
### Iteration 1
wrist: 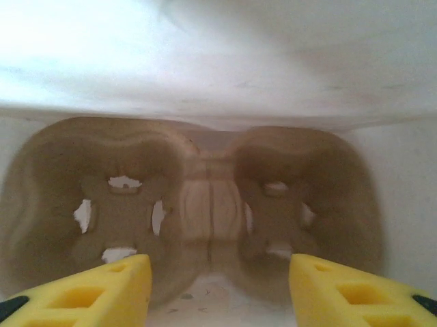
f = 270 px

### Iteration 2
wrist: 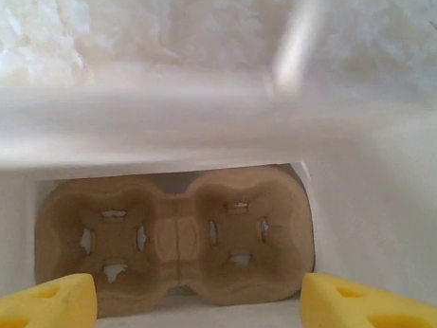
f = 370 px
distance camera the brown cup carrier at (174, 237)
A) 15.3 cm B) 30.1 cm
B)
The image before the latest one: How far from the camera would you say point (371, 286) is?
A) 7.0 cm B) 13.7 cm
A)
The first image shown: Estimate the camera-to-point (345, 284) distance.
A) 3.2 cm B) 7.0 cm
B)
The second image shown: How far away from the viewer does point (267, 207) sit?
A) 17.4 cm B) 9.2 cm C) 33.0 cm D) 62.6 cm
C)
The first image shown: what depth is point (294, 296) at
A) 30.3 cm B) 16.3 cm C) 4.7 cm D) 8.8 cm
D)
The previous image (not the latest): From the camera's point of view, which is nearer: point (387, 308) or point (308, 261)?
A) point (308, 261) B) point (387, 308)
B)
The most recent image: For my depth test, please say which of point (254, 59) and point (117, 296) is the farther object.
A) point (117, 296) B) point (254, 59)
B)
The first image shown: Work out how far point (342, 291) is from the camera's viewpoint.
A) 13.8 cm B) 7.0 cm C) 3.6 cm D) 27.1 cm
B)
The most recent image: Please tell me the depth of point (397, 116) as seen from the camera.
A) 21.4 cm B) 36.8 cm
B)
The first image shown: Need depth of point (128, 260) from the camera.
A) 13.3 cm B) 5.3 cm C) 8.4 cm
C)
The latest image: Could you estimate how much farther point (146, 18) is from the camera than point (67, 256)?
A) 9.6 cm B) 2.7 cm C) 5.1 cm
C)
